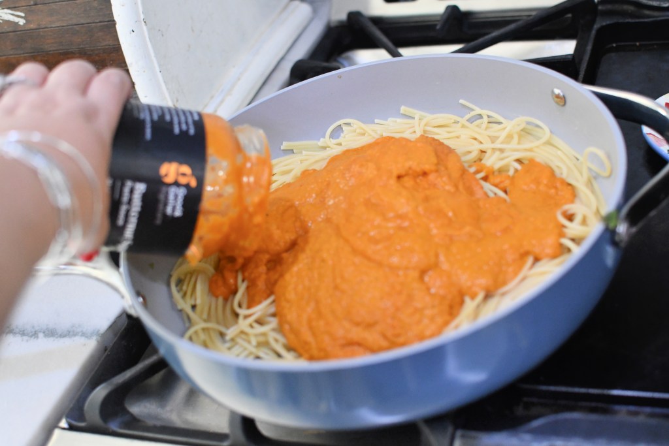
farther from camera (the glass jar vs the cooked spaghetti) = the cooked spaghetti
bigger (the orange pasta sauce near (392, 246) or the cooked spaghetti) = the cooked spaghetti
width across the glass jar = 9 centimeters
more distant: the pan rim or the orange pasta sauce near (392, 246) = the orange pasta sauce
